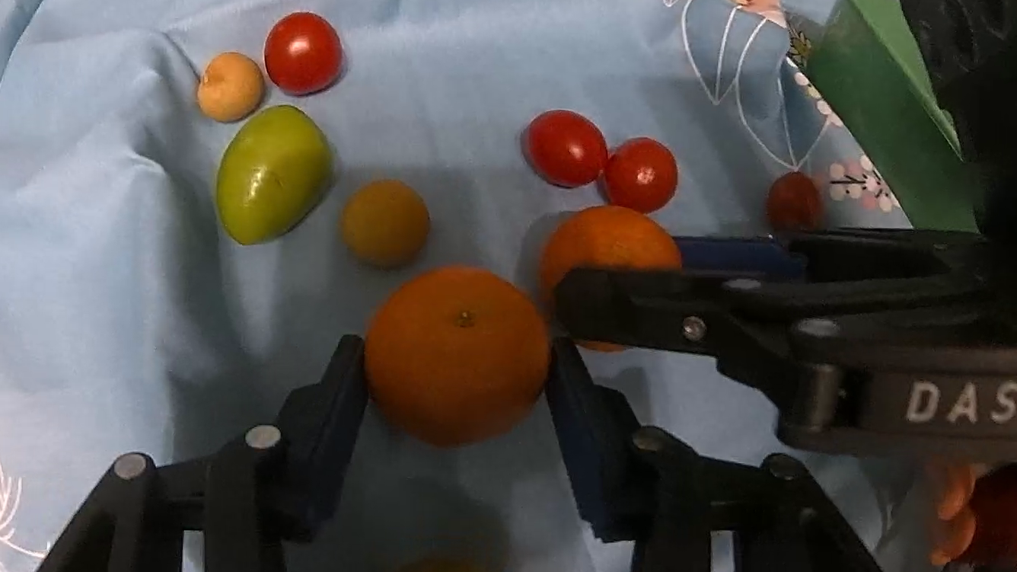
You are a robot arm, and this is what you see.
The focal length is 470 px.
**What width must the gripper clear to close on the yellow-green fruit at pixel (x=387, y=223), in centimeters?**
2.6 cm

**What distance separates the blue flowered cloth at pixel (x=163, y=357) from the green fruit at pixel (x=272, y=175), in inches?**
2.4 in

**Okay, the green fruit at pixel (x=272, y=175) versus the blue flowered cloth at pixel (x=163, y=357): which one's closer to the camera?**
the blue flowered cloth

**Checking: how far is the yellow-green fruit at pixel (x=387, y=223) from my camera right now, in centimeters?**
13.2 cm

